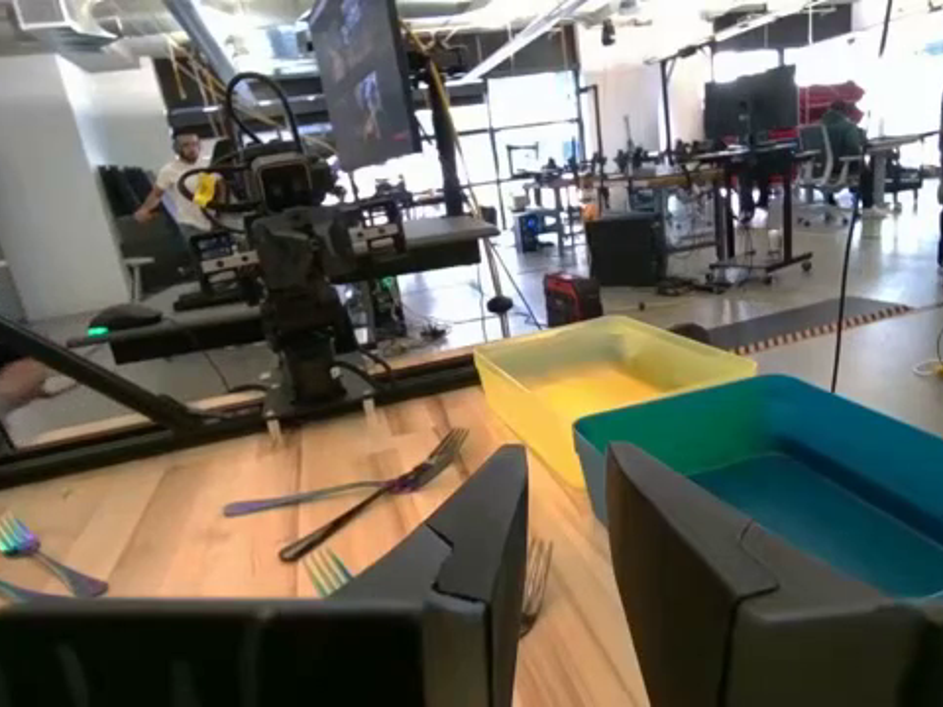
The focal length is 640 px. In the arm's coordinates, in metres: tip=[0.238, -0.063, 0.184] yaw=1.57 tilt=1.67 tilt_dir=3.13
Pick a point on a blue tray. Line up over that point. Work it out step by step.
Blue tray: pixel (920, 517)
Where the gripper would land: below the image
Error right in the image ~ 0.223 m
Error up in the image ~ 0.253 m
Image right, in the arm's axes = (cos(yaw), sin(yaw)) = (cos(1.57), sin(1.57)) = (0.001, 1.000)
Image up, in the arm's axes = (-sin(yaw), cos(yaw)) = (-1.000, 0.001)
Move = error right * image right + error up * image up = 0.223 * (0.001, 1.000) + 0.253 * (-1.000, 0.001) = (-0.253, 0.223) m
Target = tip + move = (0.238, -0.063) + (-0.253, 0.223) = (-0.015, 0.160) m
Length of the move = sqrt((-0.253)**2 + 0.223**2) = 0.337 m
Lined up before moving (within 0.02 m)? 0.337 >= 0.02, so no
